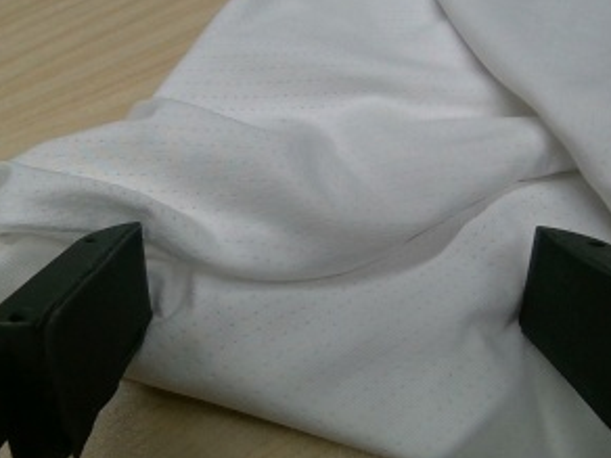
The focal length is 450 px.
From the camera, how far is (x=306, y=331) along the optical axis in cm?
8.7

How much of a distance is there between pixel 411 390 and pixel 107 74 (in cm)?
12.6

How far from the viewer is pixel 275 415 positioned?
0.085 m

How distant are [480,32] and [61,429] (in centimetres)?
13.8

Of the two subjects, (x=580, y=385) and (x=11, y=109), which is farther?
(x=11, y=109)

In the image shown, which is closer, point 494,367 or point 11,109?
point 494,367

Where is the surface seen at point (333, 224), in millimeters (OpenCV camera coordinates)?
(6, -1, 93)

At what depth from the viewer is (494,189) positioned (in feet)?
0.336

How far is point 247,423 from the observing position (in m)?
0.089

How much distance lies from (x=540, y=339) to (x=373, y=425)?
35mm

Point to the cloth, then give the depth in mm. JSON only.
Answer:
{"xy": [323, 185], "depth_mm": 96}

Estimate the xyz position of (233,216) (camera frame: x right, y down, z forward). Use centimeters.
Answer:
(-1.5, -0.3, 9.4)

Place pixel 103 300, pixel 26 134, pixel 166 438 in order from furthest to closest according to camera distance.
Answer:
pixel 26 134 > pixel 166 438 > pixel 103 300

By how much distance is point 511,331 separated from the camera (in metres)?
0.090

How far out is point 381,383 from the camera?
0.281 ft

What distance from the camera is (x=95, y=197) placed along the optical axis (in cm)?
9.1

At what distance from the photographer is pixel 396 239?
0.096 meters
